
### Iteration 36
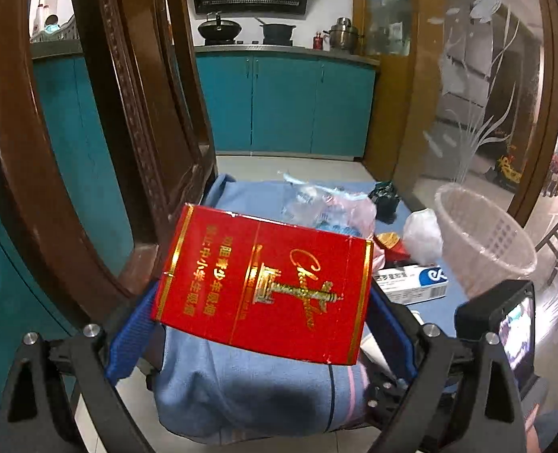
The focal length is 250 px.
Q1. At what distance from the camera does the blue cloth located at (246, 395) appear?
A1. 18.9 centimeters, roughly.

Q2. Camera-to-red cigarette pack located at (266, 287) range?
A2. The camera is 9.2 centimeters from the red cigarette pack located at (266, 287).

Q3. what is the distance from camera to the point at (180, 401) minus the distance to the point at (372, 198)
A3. Just about -24.4 centimeters.

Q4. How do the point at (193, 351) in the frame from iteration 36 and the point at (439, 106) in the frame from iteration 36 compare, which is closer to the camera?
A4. The point at (193, 351) in the frame from iteration 36 is in front.


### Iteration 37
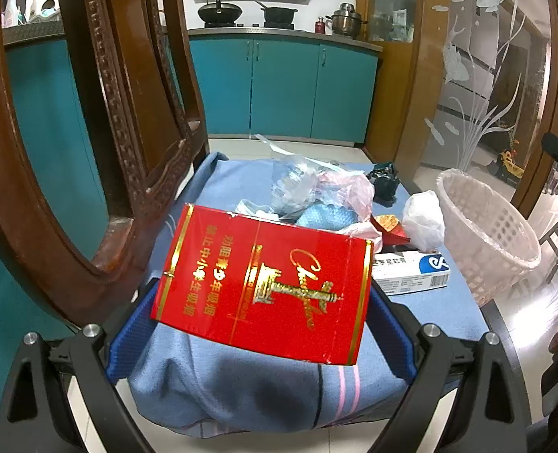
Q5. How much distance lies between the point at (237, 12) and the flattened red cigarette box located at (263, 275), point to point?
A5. Somewhere around 182.3 centimeters.


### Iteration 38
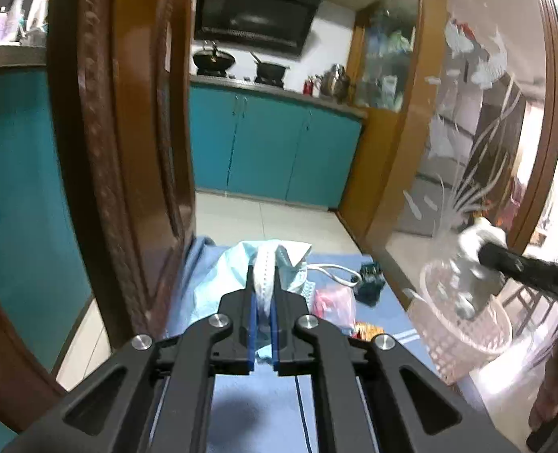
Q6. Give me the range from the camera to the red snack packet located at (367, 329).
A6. About 31.6 centimeters from the camera.

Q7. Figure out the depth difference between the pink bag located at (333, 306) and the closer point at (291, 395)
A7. 7.3 centimeters, approximately.

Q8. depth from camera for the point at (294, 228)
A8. 151.2 centimeters or so.


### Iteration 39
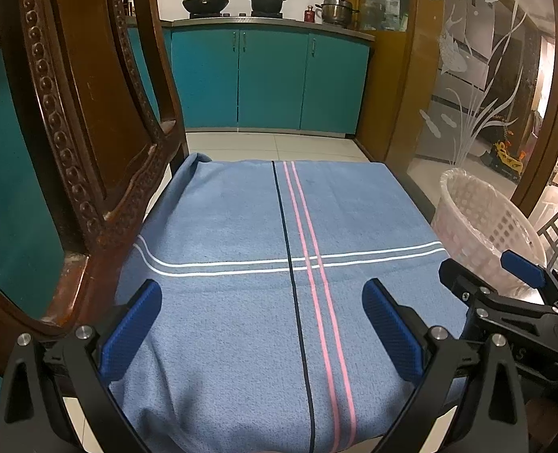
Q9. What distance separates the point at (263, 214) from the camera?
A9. Roughly 33.3 centimeters.

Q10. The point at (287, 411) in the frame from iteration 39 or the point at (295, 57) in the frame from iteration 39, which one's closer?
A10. It looks like the point at (287, 411) in the frame from iteration 39 is nearer.

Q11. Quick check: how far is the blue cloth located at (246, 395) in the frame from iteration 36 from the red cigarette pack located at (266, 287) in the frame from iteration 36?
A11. approx 16.8 centimeters

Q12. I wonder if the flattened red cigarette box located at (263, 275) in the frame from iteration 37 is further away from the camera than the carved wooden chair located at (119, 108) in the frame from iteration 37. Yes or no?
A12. no

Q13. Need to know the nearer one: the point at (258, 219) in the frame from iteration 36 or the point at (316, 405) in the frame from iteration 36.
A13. The point at (258, 219) in the frame from iteration 36 is nearer.

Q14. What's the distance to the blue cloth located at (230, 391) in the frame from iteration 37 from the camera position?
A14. 17.3 centimeters, roughly.

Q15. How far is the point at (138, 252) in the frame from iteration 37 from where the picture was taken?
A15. It's roughly 18.2 centimeters from the lens.

